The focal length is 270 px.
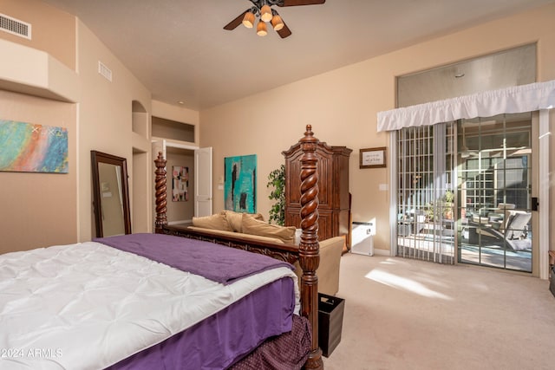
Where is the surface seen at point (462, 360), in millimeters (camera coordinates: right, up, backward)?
(1220, -1154, -1788)

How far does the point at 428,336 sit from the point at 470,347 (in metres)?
0.26

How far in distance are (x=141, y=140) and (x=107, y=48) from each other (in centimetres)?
190

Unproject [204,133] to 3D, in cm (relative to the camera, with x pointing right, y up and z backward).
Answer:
(-201, 143, -745)

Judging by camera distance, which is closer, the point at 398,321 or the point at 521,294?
the point at 398,321

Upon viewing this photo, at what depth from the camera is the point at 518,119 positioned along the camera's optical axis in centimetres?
357

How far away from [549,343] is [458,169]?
2536mm

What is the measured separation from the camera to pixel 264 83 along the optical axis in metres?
5.71

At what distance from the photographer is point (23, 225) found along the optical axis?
3.14 m

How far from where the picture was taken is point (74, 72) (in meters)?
3.42

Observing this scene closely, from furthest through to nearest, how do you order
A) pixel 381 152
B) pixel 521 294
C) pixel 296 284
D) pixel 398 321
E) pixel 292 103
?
pixel 292 103 > pixel 381 152 > pixel 521 294 > pixel 398 321 > pixel 296 284

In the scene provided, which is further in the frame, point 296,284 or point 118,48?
point 118,48

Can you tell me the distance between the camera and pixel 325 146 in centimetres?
453

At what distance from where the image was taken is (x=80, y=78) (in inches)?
139

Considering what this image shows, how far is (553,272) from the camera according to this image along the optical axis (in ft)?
9.32

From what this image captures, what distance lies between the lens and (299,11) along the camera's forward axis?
11.1 feet

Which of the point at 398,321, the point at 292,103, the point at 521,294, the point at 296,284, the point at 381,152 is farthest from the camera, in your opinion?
the point at 292,103

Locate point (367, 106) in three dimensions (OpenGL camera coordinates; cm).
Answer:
(156, 137, -473)

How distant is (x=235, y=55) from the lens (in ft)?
14.8

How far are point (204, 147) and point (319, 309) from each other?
614 centimetres

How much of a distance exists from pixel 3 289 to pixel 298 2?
119 inches

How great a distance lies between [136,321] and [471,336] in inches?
92.8

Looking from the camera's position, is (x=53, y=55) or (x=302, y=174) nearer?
(x=302, y=174)
